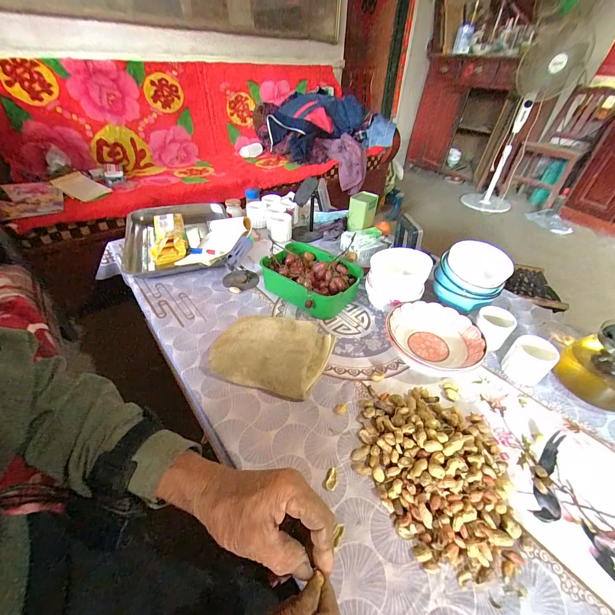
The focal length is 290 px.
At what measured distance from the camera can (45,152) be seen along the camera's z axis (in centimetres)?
134.0

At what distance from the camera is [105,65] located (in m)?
1.475

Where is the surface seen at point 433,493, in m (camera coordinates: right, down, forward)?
(0.160, 0.236, 0.368)

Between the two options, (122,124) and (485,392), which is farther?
(122,124)

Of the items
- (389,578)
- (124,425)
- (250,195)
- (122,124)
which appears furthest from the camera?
(122,124)

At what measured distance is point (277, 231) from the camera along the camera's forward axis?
888mm

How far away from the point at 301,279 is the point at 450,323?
0.315 metres

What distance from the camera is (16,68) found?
1285 millimetres

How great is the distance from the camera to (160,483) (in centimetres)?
26.7

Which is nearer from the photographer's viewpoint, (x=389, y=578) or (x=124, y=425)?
(x=124, y=425)

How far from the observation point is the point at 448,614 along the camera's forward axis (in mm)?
304

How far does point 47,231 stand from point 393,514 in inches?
56.30

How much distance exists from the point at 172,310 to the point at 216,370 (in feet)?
0.751

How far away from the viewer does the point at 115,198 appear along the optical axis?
1329 mm

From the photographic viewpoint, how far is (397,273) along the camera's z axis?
63.6cm

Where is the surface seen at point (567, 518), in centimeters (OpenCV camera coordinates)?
(33.3, 27.0, 37.3)

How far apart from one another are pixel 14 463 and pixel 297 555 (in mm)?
259

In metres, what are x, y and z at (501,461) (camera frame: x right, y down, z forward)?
(0.275, 0.219, 0.411)

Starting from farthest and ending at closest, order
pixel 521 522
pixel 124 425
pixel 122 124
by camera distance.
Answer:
pixel 122 124 > pixel 521 522 > pixel 124 425

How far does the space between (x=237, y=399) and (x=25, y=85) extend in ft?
5.950

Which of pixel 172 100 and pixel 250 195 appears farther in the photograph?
pixel 172 100

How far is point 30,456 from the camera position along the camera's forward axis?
0.259 m

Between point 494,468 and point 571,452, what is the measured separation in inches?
5.81
